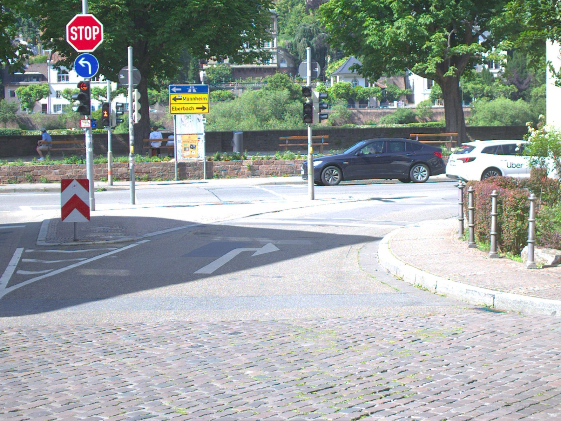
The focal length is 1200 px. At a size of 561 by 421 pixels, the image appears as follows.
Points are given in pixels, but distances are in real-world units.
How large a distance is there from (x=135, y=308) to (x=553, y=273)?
4.78 meters

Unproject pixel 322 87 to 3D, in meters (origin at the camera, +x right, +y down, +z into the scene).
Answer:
(1.12, -3.29, 32.41)

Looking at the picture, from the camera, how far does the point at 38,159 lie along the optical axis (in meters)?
46.1

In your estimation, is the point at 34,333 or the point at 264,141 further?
the point at 264,141

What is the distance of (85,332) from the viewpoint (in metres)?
10.6

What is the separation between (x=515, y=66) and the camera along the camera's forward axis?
167ft

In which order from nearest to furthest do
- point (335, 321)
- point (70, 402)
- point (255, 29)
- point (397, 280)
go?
point (70, 402) → point (335, 321) → point (397, 280) → point (255, 29)

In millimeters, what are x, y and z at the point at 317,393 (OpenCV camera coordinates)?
(241, 1189, 7851)

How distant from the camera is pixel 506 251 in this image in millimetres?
16197

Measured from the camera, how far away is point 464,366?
343 inches

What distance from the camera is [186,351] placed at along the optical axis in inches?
381

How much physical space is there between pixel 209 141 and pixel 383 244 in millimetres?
25958

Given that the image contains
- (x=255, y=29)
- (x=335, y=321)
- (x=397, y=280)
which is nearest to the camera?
(x=335, y=321)

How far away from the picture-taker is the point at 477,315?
11524 millimetres

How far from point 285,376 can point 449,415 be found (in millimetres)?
1658

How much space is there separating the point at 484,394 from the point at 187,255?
1118 centimetres

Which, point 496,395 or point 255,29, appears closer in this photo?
point 496,395

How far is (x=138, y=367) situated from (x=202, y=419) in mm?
1959

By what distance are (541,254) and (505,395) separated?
7.18 m

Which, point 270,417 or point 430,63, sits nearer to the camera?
point 270,417

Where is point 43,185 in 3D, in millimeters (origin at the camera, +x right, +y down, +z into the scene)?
(-8231, -862, 41731)

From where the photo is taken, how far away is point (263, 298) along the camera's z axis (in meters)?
13.2

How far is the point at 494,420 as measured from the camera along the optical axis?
696cm
